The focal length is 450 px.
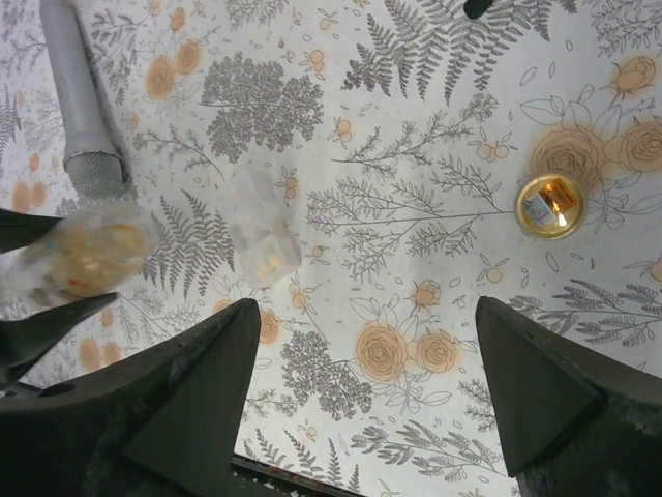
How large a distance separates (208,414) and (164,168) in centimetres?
36.7

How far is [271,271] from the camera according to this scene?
346mm

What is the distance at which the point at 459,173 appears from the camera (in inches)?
11.04

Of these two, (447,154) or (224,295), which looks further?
(224,295)

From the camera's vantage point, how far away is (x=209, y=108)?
399 mm

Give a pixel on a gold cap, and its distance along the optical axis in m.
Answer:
[549,204], 0.238 m

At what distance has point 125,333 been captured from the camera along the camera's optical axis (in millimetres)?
471

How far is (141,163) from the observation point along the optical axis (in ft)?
1.48

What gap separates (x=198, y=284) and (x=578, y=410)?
375 millimetres

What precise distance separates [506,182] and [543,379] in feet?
0.65

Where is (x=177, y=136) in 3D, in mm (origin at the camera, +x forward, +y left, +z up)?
(422, 139, 103)

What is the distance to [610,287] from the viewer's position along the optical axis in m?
0.23

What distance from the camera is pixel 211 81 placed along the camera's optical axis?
15.65 inches

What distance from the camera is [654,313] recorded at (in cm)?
22.4

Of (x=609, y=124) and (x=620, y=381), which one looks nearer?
(x=620, y=381)

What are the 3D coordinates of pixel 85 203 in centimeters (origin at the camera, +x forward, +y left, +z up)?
(50.4, 26.4, 4.8)

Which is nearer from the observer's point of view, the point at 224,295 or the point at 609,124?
the point at 609,124

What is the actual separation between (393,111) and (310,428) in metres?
0.24
